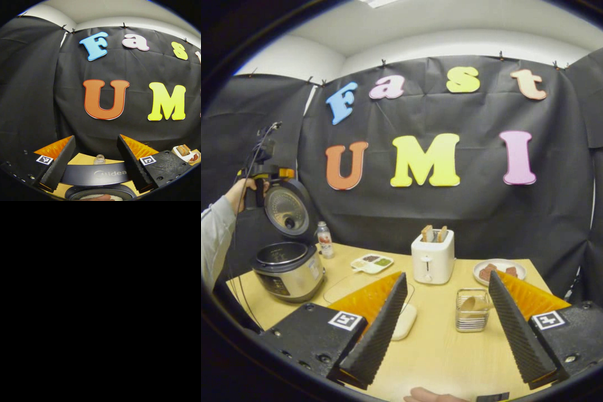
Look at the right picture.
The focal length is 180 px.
**How much is the distance from the spot at [457, 194] to the spot at [519, 101] in inches? Roughly is fine. Spell it out.**
Twenty-seven inches.

**What is the distance between the camera and the chopstick holder at [469, 311] in inches? Roughly is fine. Spell it out.**
Twelve inches.

**i need the depth for the spot at [512, 156]
Report lengths in inches. Roughly is fine. Spell it out.**
Twenty-seven inches.

**The spot at [427, 233] or the spot at [301, 268], which one's closer?**
The spot at [301, 268].

**What is the distance between the camera and the spot at [519, 101] in inches? Roughly is fine. Spell it out.**
Twenty-five inches.

